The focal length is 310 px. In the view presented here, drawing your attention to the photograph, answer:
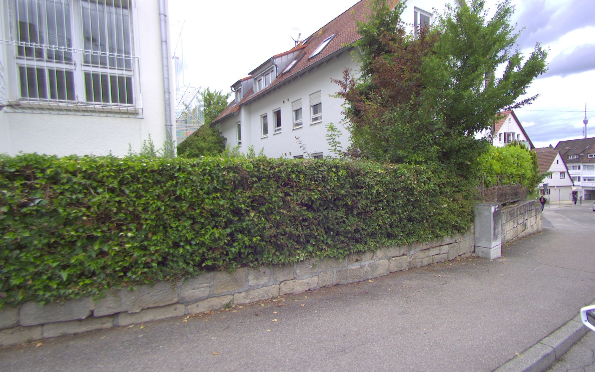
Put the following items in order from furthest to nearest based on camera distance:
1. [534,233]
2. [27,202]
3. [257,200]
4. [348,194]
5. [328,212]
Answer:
[534,233] > [348,194] > [328,212] > [257,200] > [27,202]

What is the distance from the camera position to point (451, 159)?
5815mm

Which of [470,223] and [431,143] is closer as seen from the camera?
[431,143]

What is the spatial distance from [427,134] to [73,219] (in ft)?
16.9

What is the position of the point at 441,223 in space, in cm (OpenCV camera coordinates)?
(259, 63, 559)

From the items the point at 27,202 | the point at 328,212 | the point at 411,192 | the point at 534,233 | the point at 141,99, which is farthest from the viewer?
the point at 534,233

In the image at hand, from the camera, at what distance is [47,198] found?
2.58m

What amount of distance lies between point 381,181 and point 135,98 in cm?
448

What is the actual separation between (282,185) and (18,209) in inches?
98.1

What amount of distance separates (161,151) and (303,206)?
304cm

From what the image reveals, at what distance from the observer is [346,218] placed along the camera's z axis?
4288mm

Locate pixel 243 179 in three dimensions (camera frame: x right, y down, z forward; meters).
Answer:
(-0.62, -0.09, 3.38)

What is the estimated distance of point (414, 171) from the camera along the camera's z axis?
5.16 meters

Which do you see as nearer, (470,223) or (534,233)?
(470,223)

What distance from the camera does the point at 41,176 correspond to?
259 cm

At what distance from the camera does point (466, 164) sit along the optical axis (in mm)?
6167

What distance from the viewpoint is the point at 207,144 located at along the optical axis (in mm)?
20883

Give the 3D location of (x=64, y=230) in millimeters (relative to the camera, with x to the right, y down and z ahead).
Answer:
(-2020, 347, 2625)

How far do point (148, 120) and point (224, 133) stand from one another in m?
18.0

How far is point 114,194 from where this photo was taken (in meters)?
2.83

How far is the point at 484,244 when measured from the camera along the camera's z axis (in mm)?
6248

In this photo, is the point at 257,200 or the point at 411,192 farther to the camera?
the point at 411,192

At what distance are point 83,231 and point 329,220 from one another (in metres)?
2.69
